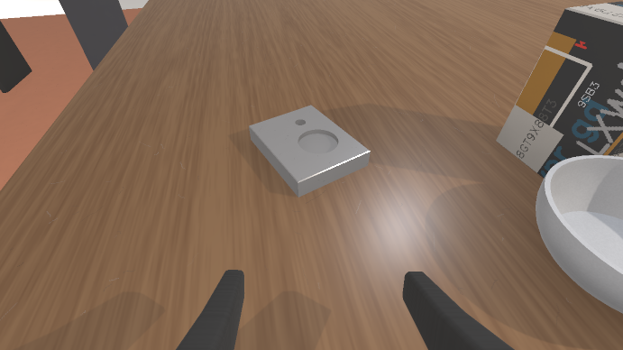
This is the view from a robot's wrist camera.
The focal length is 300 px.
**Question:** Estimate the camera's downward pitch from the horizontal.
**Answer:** 43 deg

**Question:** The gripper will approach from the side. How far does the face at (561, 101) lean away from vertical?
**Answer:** 0 deg

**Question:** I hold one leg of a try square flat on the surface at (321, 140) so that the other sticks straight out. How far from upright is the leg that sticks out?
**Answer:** 0 deg

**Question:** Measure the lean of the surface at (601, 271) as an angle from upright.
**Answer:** 6 deg

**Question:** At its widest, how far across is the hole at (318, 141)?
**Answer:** 1.1 inches

